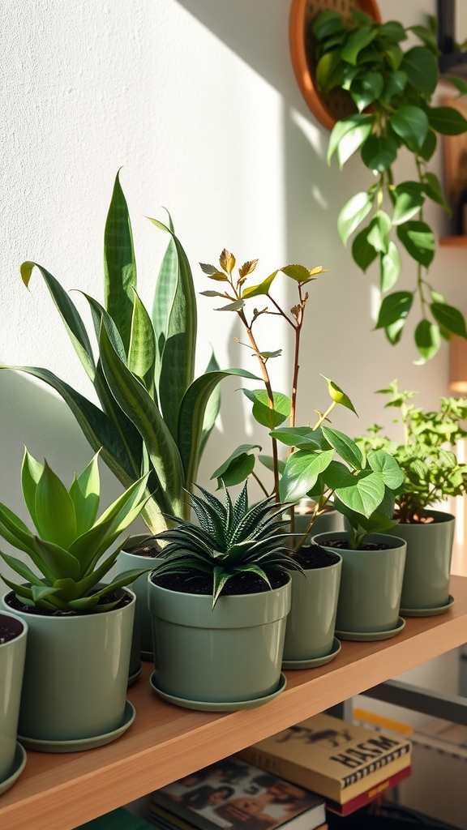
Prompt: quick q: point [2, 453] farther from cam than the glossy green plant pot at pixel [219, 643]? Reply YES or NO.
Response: YES.

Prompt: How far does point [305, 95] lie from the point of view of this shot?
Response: Point [305, 95] appears at a camera distance of 5.3 ft.

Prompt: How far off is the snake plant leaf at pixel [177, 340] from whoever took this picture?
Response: From the lens, the snake plant leaf at pixel [177, 340] is about 4.1 ft away.

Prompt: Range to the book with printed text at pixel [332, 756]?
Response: The depth of the book with printed text at pixel [332, 756] is 4.7 ft.

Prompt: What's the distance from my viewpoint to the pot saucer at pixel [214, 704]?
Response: The image puts the pot saucer at pixel [214, 704] at a depth of 3.5 ft.

